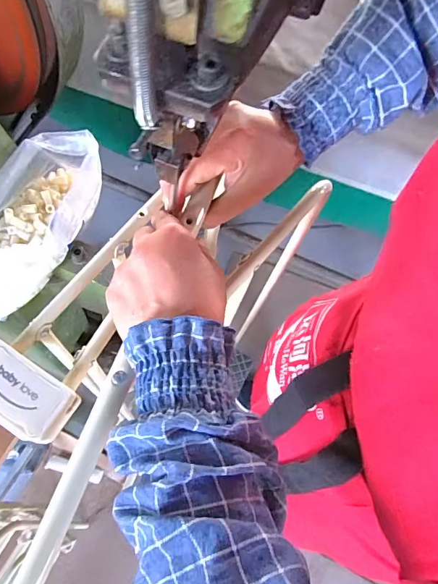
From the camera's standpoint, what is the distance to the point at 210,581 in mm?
178

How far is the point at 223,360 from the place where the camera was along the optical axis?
0.263 m

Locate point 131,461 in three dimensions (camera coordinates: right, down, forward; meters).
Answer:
(-0.053, 0.100, 0.224)

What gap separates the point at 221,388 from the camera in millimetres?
250

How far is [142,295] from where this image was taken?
0.927 feet

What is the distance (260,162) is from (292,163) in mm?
37

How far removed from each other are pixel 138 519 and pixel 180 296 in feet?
0.450

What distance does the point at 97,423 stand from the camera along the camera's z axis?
0.935 ft

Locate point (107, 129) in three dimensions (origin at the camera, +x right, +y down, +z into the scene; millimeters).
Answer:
(-213, -283, 768)

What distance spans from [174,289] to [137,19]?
0.486 feet

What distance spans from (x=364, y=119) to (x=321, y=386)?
8.72 inches

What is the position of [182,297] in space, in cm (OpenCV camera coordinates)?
(-2.8, 0.7, 27.4)

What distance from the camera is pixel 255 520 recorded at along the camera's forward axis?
0.206m

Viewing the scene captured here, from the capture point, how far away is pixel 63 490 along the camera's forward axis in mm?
267

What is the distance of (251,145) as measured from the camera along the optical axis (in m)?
0.335

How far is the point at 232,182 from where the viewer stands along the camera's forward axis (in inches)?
14.09

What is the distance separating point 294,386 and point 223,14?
303 mm

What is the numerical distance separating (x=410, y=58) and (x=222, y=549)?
1.147ft
